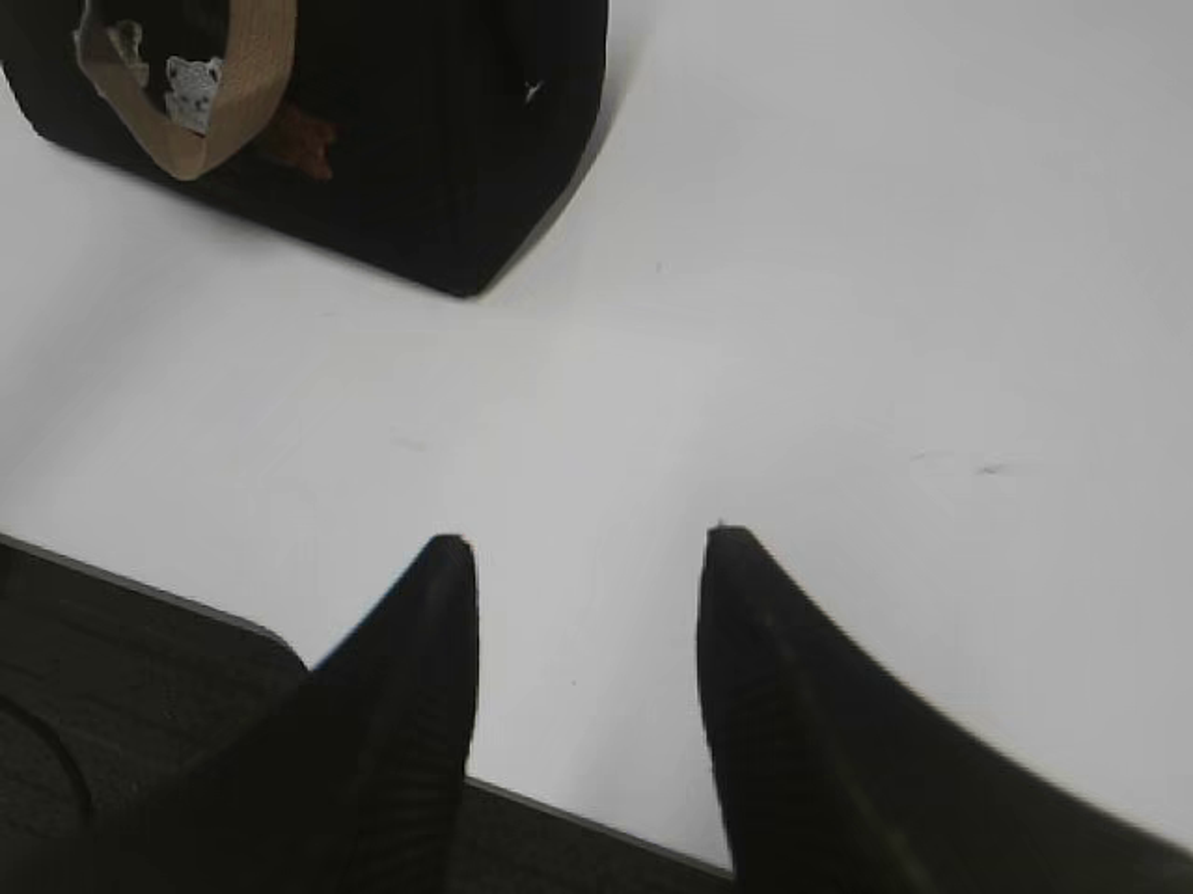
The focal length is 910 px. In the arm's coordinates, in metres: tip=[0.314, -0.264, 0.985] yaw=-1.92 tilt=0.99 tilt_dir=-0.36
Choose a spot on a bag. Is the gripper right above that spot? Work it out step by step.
Bag: at (431, 131)
Where the gripper would land: (572, 834)
Gap right in the image ≈ -0.054 m
Gap up in the image ≈ 0.240 m
Image right, in the arm's axes = (cos(yaw), sin(yaw)) = (cos(-1.92), sin(-1.92)) = (-0.342, -0.940)
Image up, in the arm's axes = (-sin(yaw), cos(yaw)) = (0.940, -0.342)
Move = gap right * image right + gap up * image up = -0.054 * (-0.342, -0.940) + 0.240 * (0.940, -0.342) = (0.244, -0.031) m
New position = tip + move = (0.314, -0.264) + (0.244, -0.031) = (0.558, -0.295) m
Distance to move = sqrt(0.244^2 + (-0.031)^2) = 0.246 m
Lined up (within 0.02 m)? 0.246 >= 0.02, so no
